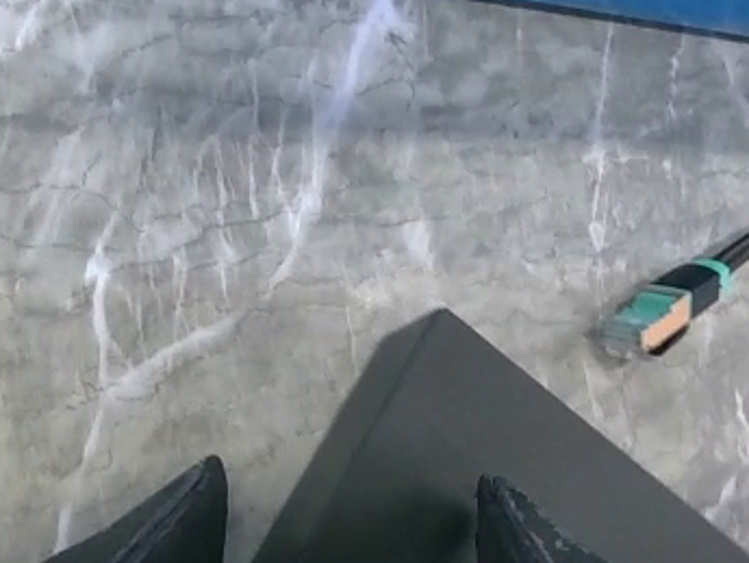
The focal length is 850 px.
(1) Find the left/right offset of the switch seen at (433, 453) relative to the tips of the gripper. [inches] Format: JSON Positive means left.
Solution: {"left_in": -0.6}
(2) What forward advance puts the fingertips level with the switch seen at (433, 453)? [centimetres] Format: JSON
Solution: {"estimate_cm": 0.7}
